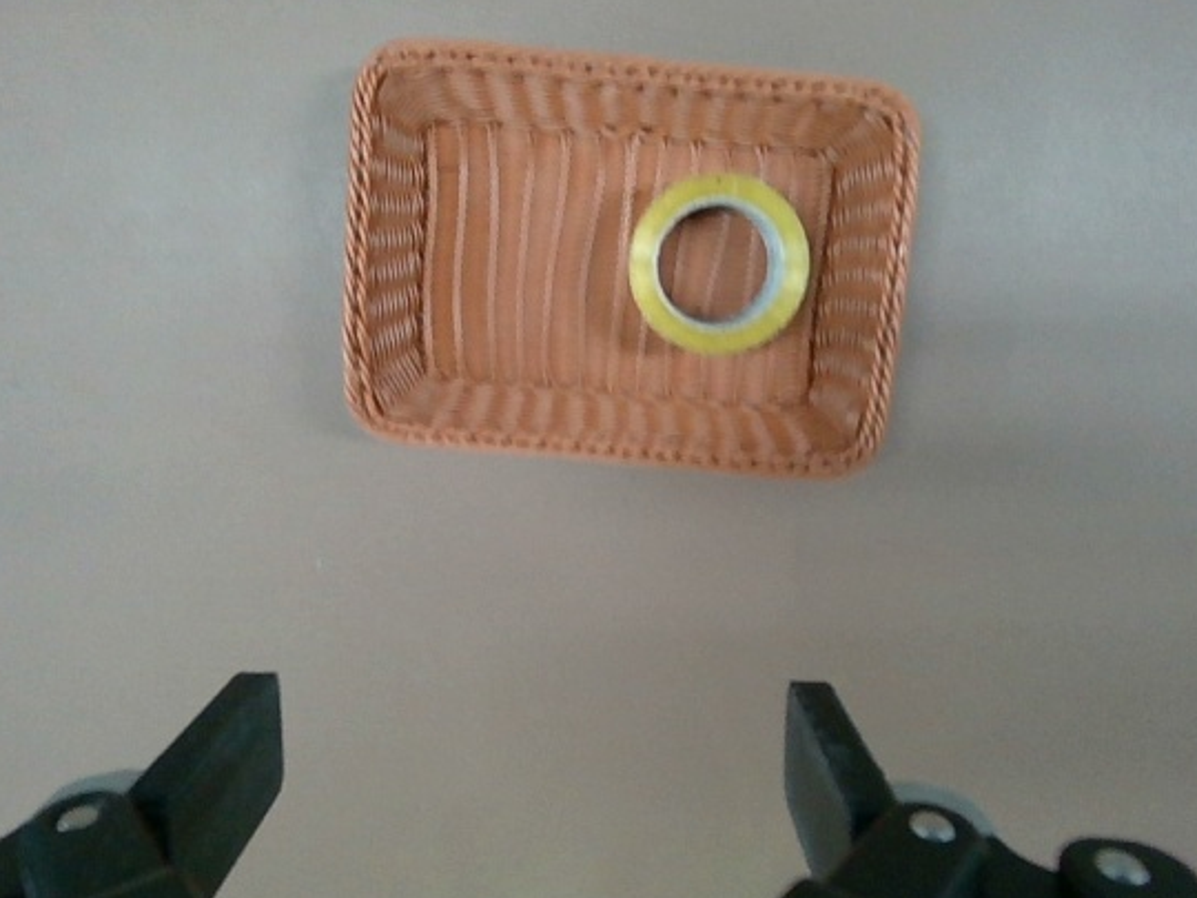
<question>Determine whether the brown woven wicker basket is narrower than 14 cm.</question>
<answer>no</answer>
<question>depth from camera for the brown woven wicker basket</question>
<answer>57.3 cm</answer>
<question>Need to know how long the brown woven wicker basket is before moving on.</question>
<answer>34.3 cm</answer>
